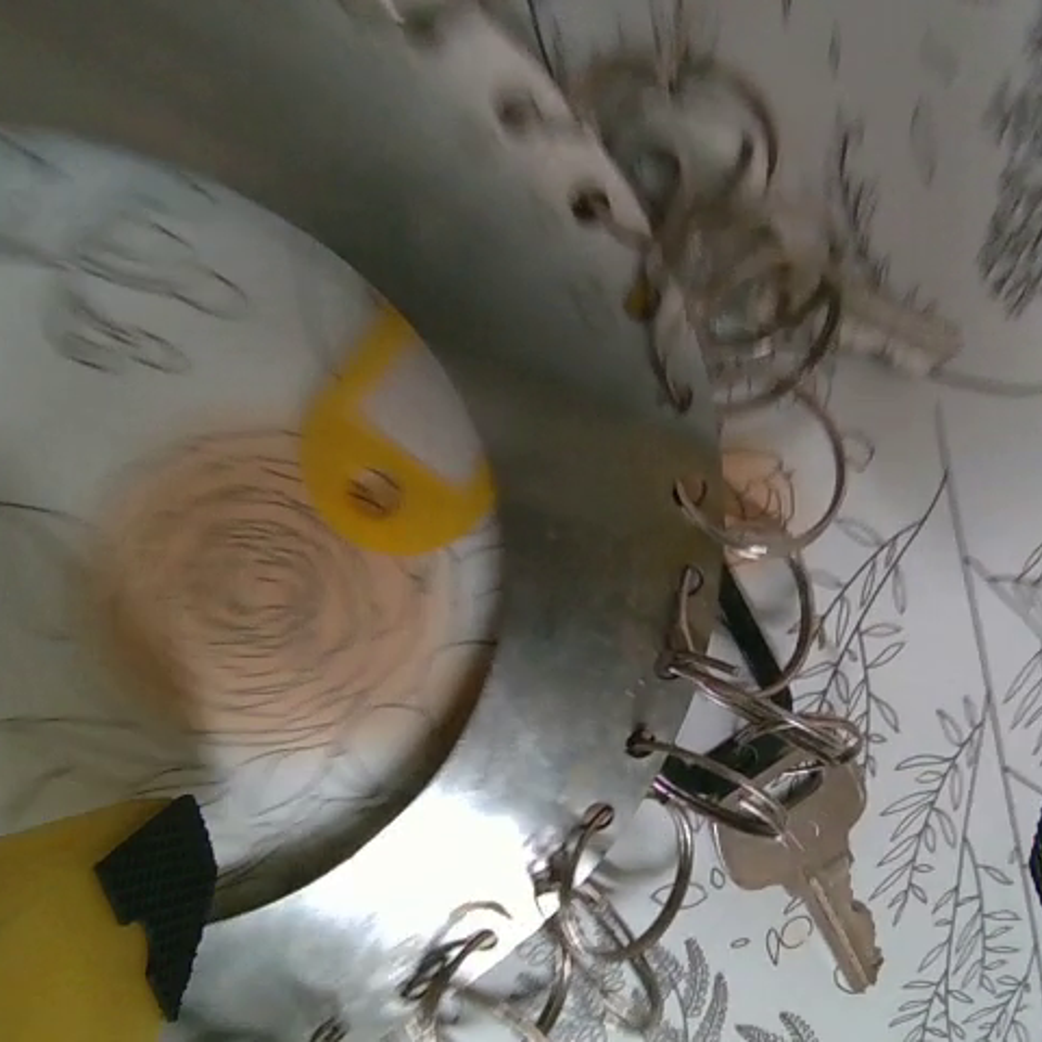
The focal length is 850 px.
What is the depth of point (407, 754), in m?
0.107
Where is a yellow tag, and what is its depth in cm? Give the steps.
Pixel: (407, 489)
Edges: (342, 373), (441, 546)
Apparent size = √((441 − 342)² + (546 − 373)²) = 199 px
Real size ≈ 2.3 cm
Depth = focal length × real size ÷ apparent size = 850 × 2.3 ÷ 199 = 9.8 cm
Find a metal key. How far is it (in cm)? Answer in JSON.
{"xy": [806, 862], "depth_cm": 13.2}
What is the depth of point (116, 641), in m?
0.093
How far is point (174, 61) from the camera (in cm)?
7.9
